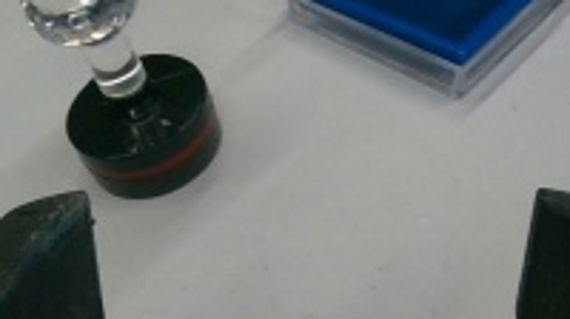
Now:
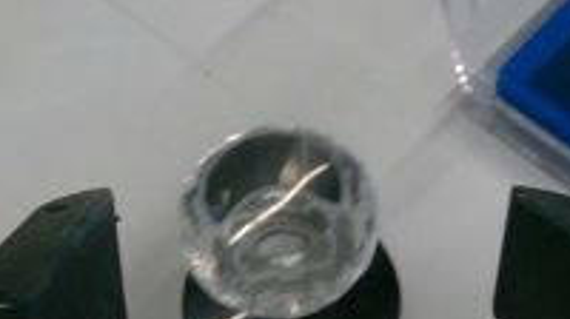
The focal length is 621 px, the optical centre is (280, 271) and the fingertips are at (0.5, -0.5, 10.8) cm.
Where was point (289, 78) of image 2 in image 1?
[179, 20]
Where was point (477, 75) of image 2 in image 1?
out of view
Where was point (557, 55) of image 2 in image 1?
out of view
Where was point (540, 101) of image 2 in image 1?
out of view
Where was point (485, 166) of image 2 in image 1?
[303, 48]
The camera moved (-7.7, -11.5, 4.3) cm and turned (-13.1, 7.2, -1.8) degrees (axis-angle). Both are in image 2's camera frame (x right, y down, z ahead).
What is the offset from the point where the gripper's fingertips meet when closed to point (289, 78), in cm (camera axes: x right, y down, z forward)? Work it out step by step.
Same point in image 1: (179, 20)
Lens distortion: small
Corrected for the turn = (179, 20) rotated by (13.1, -7.2, 1.8) degrees = (88, -182)
Shift in y = -182 − 78 = -260 px
Pixels from centre = -182 − 271 = -453 px
Depth = (focal length × move down − pixels from centre × move ahead) ÷ shift = (621 × (-11.5) − (-453) × 4.3) ÷ (-260) = (-7141.5 − (-1947.9)) ÷ (-260) = -5193.6 ÷ (-260) = 20.0 cm
Right of the camera = (x − centre x) × depth ÷ focal length = (289 − 280) × 20.0 ÷ 621 = 0.3 cm
Down from the camera = (y − centre y) × depth ÷ focal length = (78 − 271) × 20.0 ÷ 621 = -6.2 cm
Offset = (right, down, depth) − fingertips = (0.3, -6.2, 20.0) − (0.5, -0.5, 10.8) = (-0.2, -5.7, 9.2) cm
Between the fingers? no
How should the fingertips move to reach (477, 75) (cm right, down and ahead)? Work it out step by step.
Same point in image 1: out of view, so can't triangulate
Estimated depth ≈ 17.3 cm
Right of the camera = (x − centre x) × depth ÷ focal length = (477 − 280) × 17.3 ÷ 621 = 5.5 cm
Down from the camera = (y − centre y) × depth ÷ focal length = (75 − 271) × 17.3 ÷ 621 = -5.5 cm
Offset = (right, down, depth) − fingertips = (5.5, -5.5, 17.3) − (0.5, -0.5, 10.8) = (5.0, -5.0, 6.5) cm
Between the fingers? no
